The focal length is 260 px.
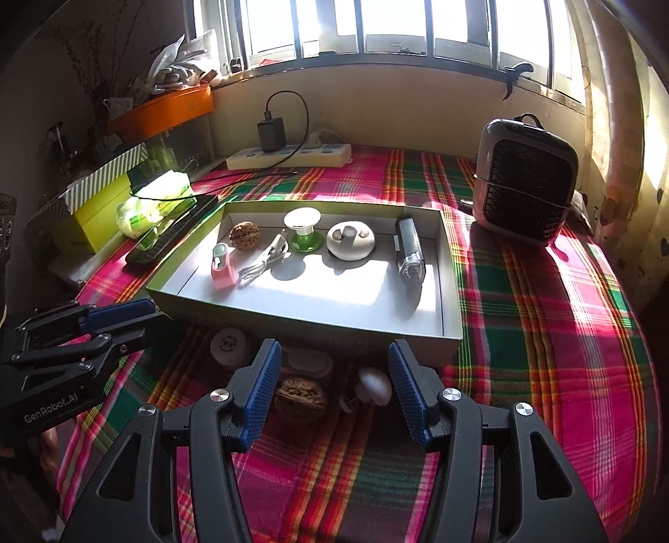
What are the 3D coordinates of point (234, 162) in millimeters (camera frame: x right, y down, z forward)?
(-204, -245, 468)

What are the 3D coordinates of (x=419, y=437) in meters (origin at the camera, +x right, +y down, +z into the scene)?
(0.027, 0.049, 0.066)

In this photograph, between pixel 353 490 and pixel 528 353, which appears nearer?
pixel 353 490

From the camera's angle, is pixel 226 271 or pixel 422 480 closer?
pixel 422 480

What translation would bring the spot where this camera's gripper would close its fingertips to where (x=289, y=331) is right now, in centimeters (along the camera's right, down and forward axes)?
(-2.8, -0.6, 2.4)

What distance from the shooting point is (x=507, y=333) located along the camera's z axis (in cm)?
16.4

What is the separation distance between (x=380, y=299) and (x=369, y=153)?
1.267ft

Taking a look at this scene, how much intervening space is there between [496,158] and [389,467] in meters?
0.276

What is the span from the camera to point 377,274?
219 millimetres

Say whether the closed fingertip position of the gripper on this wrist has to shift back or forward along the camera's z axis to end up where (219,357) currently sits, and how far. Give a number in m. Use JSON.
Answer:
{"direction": "forward", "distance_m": 0.025}

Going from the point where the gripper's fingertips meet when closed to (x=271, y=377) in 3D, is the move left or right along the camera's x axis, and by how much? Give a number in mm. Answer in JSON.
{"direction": "left", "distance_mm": 26}

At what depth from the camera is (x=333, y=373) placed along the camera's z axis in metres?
0.158

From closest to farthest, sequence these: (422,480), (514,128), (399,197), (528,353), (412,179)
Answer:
1. (422,480)
2. (528,353)
3. (514,128)
4. (399,197)
5. (412,179)

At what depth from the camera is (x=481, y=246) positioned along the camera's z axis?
24.0 cm

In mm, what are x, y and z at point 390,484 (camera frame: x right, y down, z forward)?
(32, 112, 106)

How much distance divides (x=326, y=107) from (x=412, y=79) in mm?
195

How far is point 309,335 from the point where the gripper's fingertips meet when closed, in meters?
0.026

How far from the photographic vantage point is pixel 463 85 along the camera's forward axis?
35.0 centimetres

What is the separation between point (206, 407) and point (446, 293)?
0.172 metres

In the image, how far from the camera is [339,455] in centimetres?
12.2

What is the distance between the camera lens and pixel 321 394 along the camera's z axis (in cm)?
13.3

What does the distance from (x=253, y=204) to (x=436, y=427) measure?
270 mm

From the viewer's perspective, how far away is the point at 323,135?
462mm

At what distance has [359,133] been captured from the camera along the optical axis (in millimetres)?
493

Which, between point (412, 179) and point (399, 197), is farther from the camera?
point (412, 179)

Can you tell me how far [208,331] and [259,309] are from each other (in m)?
0.047

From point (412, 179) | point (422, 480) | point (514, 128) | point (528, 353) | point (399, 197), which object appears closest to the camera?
point (422, 480)
